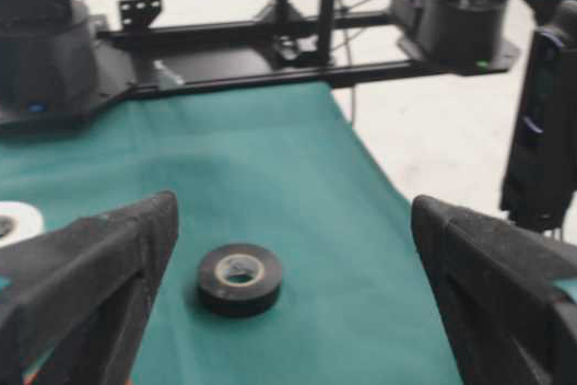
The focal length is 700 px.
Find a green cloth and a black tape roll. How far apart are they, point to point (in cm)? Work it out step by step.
Green cloth: at (267, 167), depth ≈ 70.8 cm
Black tape roll: at (239, 275), depth ≈ 56.8 cm
Difference across the image ≈ 9.1 cm
Depth difference = 70.8 − 56.8 = 14.0 cm
Distance = √(difference across the image² + depth difference²) = √(9.1² + 14.0²) = 16.7 cm
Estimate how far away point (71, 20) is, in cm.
75.3
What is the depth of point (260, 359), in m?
0.496
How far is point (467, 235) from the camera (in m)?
0.128
